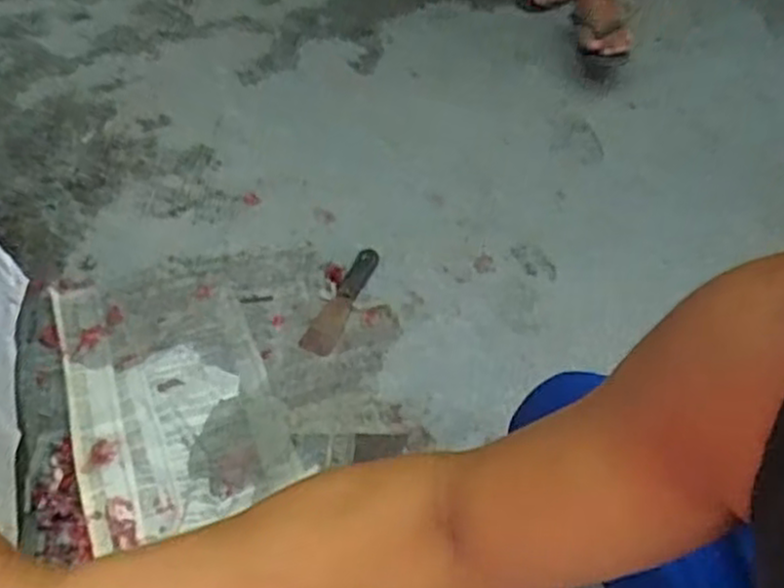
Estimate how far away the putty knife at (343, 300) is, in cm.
114.8
